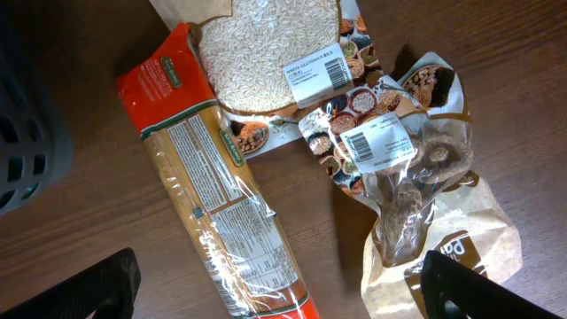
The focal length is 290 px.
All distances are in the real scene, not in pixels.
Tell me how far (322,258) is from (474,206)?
0.143 metres

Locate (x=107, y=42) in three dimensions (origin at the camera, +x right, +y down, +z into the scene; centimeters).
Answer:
(-16.3, -10.9, 26.7)

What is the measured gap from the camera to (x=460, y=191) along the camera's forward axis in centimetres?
24.4

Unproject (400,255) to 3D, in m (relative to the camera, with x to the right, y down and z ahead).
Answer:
(0.100, 0.082, 0.241)

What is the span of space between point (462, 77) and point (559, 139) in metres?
0.108

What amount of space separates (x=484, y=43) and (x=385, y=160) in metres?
0.149

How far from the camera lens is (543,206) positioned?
0.270m

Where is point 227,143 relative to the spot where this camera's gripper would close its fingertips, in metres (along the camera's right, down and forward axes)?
(-0.042, -0.047, 0.131)

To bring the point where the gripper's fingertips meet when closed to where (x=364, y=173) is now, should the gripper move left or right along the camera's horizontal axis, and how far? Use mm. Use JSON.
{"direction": "right", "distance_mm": 68}

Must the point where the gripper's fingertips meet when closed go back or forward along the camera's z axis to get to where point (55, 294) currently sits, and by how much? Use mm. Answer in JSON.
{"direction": "back", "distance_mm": 31}

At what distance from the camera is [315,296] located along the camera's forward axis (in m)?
0.288

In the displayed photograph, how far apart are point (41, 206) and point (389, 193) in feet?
1.102

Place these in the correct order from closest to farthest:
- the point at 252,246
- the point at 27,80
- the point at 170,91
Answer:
the point at 170,91 → the point at 252,246 → the point at 27,80

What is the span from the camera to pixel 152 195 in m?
0.283

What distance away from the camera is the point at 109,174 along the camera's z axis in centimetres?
28.2

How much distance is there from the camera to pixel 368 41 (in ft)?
0.776

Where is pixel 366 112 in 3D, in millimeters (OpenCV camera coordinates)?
(66, -36, 222)

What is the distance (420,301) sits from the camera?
0.263 meters

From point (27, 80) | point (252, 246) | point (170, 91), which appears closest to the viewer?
point (170, 91)

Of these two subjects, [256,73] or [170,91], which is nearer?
[170,91]

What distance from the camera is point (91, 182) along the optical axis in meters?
0.284

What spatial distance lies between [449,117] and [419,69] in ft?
0.155

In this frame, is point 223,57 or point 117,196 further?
point 117,196

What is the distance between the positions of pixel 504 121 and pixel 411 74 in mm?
104

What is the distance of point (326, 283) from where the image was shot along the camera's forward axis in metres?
0.287

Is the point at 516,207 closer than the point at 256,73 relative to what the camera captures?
No

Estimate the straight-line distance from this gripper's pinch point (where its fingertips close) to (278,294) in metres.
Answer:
0.163
